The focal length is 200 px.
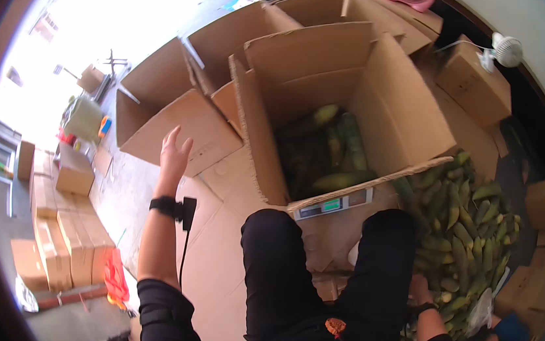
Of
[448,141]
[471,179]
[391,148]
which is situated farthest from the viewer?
[471,179]

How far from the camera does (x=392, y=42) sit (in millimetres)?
325

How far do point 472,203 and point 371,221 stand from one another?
78.9 centimetres

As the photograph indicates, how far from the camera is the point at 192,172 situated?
0.98 m

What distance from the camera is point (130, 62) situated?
1424mm

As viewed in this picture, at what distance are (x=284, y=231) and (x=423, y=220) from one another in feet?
2.31

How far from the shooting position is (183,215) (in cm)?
37.0

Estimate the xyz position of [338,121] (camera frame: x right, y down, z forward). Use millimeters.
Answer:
(238, -181, 697)

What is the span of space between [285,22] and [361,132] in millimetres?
468

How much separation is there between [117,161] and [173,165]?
4.109 ft

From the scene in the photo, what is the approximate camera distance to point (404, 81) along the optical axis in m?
0.34

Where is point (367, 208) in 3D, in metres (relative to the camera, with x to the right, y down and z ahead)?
(0.407, 0.163, 0.789)

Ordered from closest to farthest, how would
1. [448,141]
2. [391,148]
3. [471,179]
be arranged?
1. [448,141]
2. [391,148]
3. [471,179]

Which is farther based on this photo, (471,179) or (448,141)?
(471,179)

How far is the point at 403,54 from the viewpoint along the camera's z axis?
30.8cm

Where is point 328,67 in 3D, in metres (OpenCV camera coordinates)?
(0.143, -0.279, 0.480)

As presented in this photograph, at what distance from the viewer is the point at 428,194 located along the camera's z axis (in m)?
0.72

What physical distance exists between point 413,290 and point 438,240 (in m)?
0.42

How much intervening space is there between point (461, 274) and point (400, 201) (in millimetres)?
521

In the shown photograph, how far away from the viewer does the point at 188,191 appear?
37.49 inches

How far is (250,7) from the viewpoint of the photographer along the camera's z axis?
545 mm
